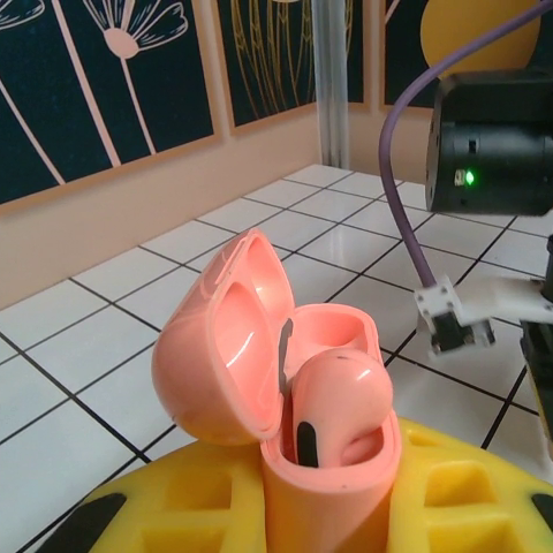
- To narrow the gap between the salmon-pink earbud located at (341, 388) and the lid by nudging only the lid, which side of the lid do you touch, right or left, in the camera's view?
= left
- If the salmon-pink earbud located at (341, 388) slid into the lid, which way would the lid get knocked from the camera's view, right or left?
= left
